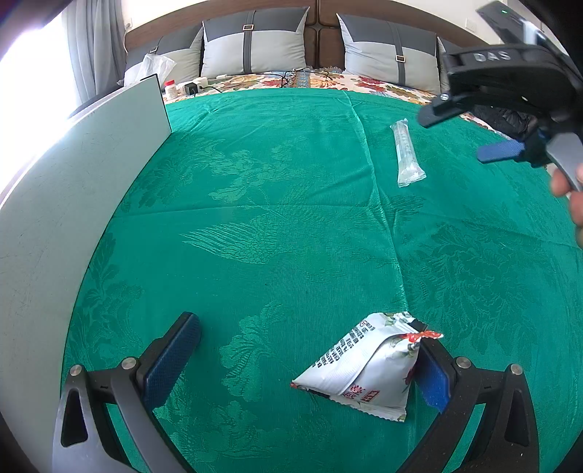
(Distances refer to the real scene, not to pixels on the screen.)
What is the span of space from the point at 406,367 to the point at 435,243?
4.09 inches

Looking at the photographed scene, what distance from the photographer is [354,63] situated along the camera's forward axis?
2.646 ft

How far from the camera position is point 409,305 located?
0.12 metres

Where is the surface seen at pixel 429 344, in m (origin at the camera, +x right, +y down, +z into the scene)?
(0.060, 0.042, 0.080)

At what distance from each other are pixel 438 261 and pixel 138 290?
0.674ft

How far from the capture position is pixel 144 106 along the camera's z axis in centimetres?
18.5

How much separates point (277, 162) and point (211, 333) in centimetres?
15.7

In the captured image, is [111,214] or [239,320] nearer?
[239,320]

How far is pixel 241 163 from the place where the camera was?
0.653 ft

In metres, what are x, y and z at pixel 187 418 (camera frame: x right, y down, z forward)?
(-0.054, 0.085, 0.079)

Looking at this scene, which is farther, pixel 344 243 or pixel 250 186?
pixel 250 186

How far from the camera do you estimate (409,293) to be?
121 millimetres

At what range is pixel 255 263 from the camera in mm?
134

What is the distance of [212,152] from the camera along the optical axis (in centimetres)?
21.5

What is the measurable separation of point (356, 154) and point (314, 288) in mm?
157

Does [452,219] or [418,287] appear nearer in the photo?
[418,287]

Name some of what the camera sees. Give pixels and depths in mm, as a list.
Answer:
- green bedspread [292,204]: 164 mm

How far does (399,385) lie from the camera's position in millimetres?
77
